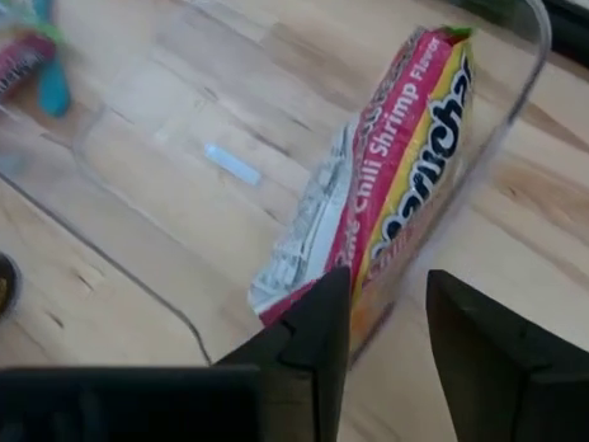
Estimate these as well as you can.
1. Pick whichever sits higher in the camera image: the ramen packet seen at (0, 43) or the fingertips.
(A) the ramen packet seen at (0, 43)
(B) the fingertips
A
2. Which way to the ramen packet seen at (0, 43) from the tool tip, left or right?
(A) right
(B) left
B
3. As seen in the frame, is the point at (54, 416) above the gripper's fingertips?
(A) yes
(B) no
B
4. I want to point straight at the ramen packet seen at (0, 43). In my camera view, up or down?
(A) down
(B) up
B
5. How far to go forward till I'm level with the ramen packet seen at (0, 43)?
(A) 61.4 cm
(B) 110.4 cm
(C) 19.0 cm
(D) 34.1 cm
C
